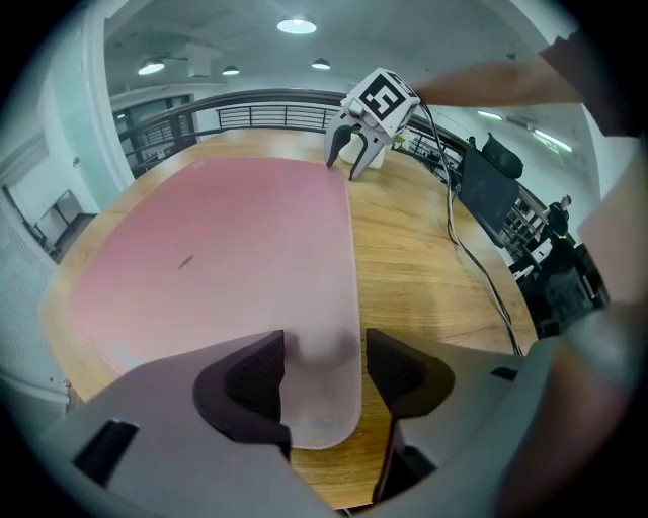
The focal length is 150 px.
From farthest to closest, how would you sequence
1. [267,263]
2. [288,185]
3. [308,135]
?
[308,135] > [288,185] > [267,263]

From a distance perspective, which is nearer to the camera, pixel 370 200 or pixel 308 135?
pixel 370 200

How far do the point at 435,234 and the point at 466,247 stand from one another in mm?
77

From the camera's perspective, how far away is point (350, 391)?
80 mm

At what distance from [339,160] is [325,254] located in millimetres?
379

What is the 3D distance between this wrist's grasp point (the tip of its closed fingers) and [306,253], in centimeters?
6.4

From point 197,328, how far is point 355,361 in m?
0.121

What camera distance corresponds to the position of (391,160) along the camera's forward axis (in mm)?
521

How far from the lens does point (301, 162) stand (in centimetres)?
32.4

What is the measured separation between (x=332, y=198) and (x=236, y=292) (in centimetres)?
14.5

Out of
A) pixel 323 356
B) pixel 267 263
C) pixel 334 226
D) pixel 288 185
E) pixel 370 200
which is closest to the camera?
pixel 323 356

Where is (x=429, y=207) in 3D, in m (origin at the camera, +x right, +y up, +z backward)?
(0.239, 0.111, -0.301)

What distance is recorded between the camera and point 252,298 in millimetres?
110

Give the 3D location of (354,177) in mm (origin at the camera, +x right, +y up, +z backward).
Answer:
(60, 159, -284)

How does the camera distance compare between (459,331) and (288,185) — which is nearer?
(459,331)

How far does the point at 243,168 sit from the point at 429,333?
320mm

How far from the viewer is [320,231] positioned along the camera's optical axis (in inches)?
5.65

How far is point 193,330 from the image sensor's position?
9.0 cm

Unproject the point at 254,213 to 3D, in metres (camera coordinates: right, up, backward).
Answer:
(-0.071, 0.043, -0.143)

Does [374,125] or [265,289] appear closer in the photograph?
[265,289]

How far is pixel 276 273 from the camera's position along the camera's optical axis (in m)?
0.116

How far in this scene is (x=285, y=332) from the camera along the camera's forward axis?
0.097 m

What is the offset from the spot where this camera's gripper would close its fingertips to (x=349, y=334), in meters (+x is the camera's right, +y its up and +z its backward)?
(0.013, -0.013, -0.010)

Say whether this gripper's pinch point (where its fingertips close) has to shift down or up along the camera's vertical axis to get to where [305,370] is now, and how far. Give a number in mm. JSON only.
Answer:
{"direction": "down", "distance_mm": 21}

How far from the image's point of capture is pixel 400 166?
489 mm

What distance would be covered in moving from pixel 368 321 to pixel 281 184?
0.183 m

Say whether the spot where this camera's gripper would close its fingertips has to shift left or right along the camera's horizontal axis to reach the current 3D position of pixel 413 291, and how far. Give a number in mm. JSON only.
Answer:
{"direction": "right", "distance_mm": 88}
